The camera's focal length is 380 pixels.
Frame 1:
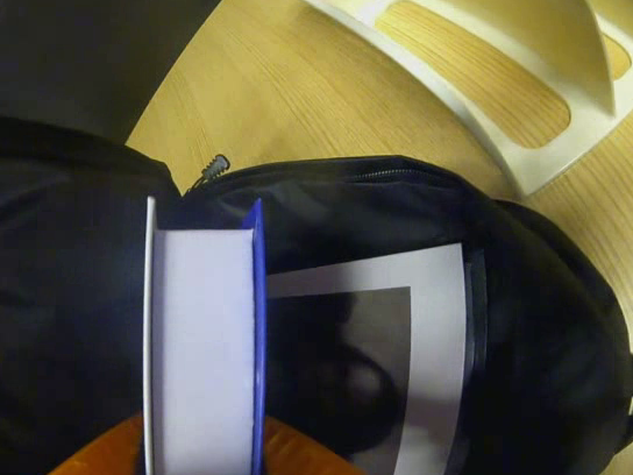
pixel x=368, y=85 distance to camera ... 27.6 centimeters.
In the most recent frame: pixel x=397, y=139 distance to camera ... 25.5 centimeters.
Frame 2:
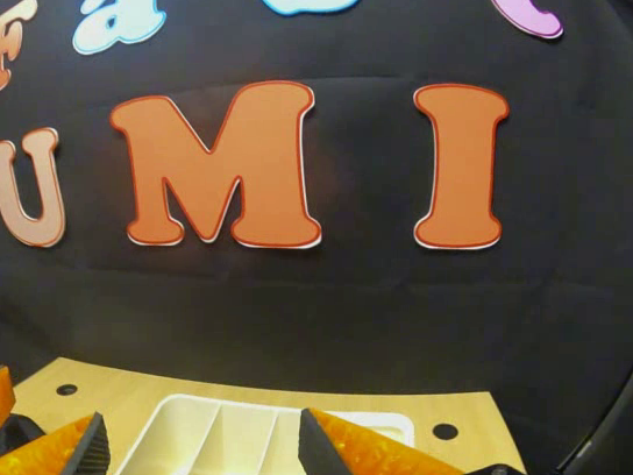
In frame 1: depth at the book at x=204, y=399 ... 10.1 centimeters.
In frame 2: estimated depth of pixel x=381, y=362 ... 68.6 centimeters.
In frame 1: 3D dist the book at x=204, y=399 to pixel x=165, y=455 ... 2.4 centimeters.
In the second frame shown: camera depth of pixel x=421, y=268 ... 61.0 centimeters.
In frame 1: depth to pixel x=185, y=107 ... 48.2 centimeters.
